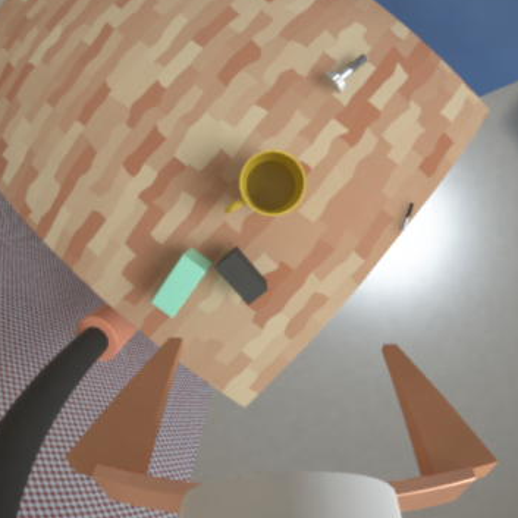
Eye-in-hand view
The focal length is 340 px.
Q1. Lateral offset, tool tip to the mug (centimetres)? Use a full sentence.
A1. The lateral offset of the mug from the gripper fingertips is 1.2 centimeters left.

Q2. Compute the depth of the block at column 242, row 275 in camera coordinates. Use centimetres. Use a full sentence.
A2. From the lens, the block at column 242, row 275 is about 49.2 centimeters away.

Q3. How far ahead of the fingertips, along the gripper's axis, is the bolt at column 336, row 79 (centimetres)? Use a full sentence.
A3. The along-axis distance from the fingertips to the bolt at column 336, row 79 works out to 41.6 centimeters.

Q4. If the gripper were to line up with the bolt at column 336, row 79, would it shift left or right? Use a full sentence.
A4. The bolt at column 336, row 79 lies to the gripper's right.

